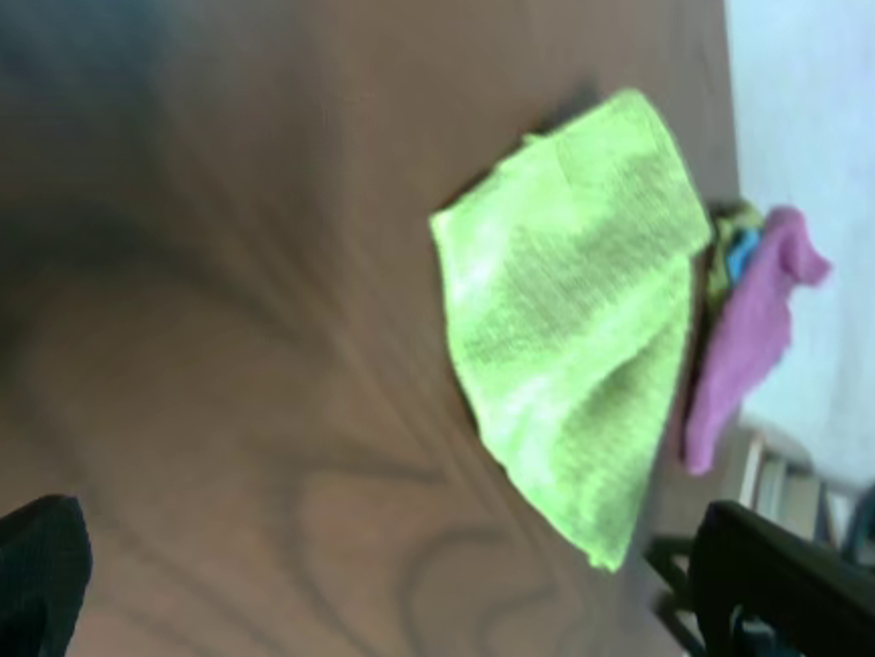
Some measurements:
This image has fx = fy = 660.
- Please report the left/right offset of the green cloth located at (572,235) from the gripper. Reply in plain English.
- That's 87 mm to the right.
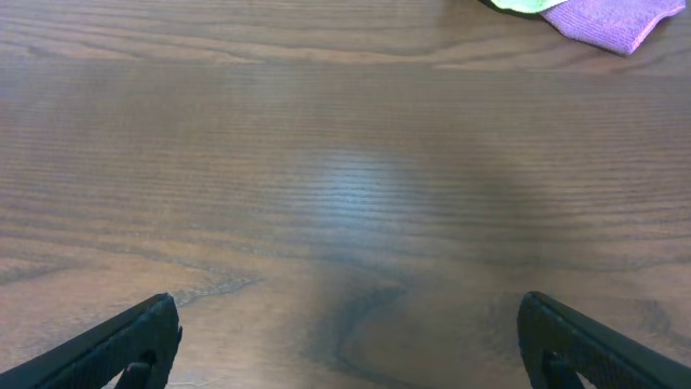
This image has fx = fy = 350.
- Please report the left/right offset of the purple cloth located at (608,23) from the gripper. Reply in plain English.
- That's 208 mm to the right.
